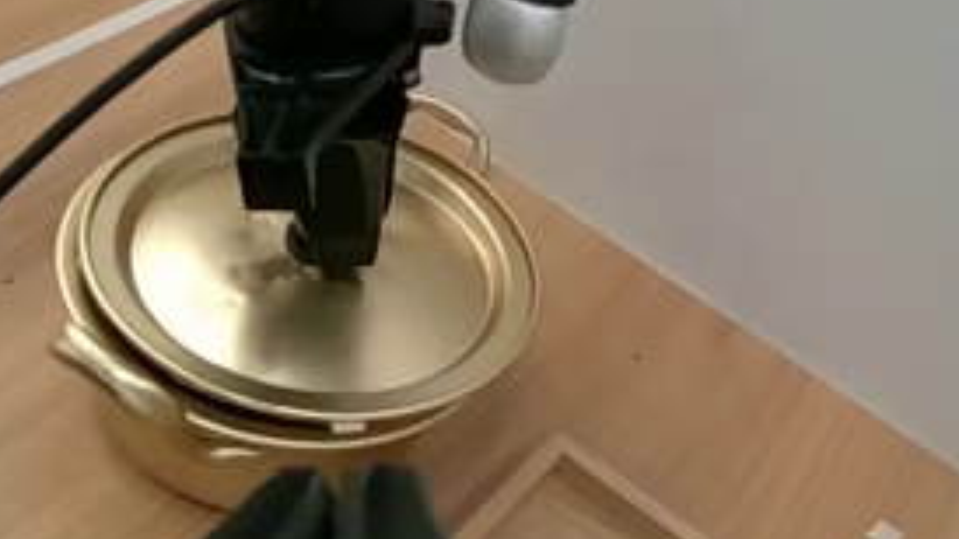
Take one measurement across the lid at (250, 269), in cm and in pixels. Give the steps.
Real size ≈ 16.8 cm
Endpoints: (79, 247), (537, 307)
Apparent size = √((537 - 79)² + (307 - 247)²) = 462 px
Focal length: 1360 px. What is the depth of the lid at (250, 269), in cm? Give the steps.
Distance = focal length · real size / apparent size = 1360 · 16.8 / 462 = 49.5 cm
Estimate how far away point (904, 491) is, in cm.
60.0
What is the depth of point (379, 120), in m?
0.436
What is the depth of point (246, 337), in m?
0.472
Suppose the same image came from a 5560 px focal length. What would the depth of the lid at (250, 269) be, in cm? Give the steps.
Distance = focal length · real size / apparent size = 5560 · 16.8 / 462 = 202.2 cm
